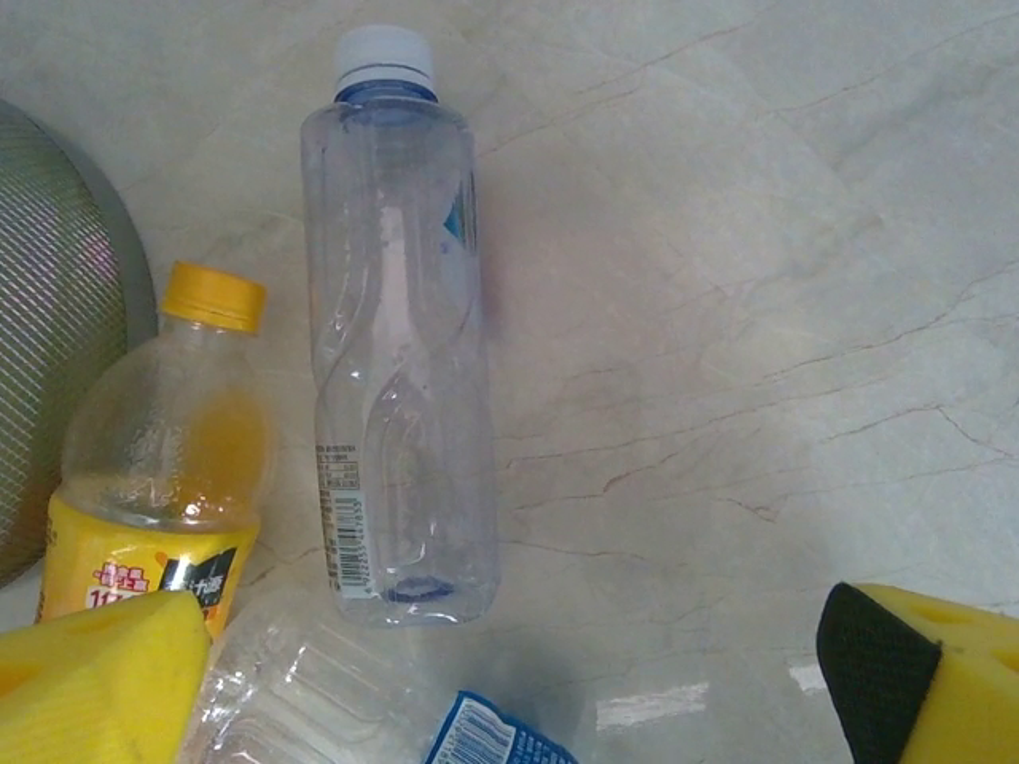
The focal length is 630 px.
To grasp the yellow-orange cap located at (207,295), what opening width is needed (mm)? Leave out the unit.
17
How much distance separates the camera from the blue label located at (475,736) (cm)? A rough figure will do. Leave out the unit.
18
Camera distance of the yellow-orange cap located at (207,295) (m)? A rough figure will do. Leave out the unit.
0.20
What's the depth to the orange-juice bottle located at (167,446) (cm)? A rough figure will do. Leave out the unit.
19
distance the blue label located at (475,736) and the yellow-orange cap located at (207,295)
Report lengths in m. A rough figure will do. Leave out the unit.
0.16
